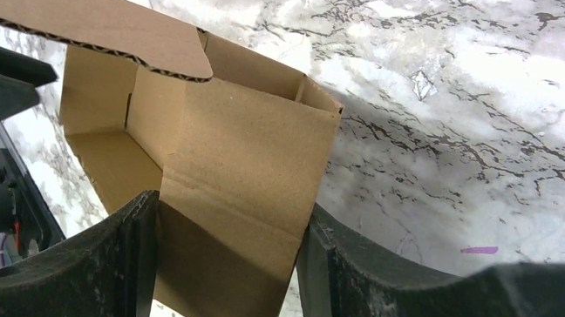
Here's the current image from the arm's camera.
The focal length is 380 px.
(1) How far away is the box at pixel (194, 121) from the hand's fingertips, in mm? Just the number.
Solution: 44
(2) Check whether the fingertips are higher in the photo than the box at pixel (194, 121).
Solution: no
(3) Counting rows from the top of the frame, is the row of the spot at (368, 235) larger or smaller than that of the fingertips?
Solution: larger
